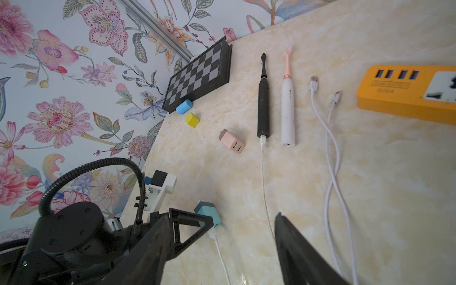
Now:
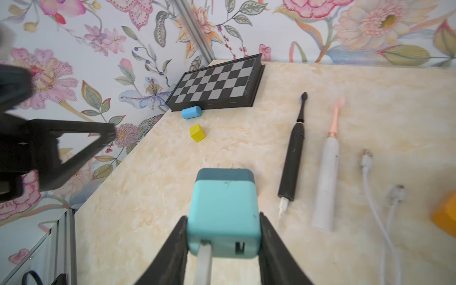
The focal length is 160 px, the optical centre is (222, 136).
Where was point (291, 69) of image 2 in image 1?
[252, 39]
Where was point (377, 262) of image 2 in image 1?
[327, 149]
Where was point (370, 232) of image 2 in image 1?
[321, 132]
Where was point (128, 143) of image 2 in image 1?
[143, 152]
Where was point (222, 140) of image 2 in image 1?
[212, 117]
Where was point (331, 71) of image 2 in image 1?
[282, 28]
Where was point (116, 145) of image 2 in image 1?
[134, 156]
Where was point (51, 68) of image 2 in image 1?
[67, 110]
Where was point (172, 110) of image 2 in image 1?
[170, 112]
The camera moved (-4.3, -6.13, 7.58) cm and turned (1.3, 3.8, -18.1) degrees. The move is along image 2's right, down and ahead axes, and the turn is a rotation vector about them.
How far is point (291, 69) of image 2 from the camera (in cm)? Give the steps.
Same point in image 1: (252, 39)
Lens distortion: small, but non-square pixels can throw off triangulation
Estimated depth ≈ 41.1 cm
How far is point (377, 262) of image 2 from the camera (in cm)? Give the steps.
Same point in image 1: (327, 149)
Lens distortion: small, but non-square pixels can throw off triangulation
Estimated depth ≈ 17.9 cm
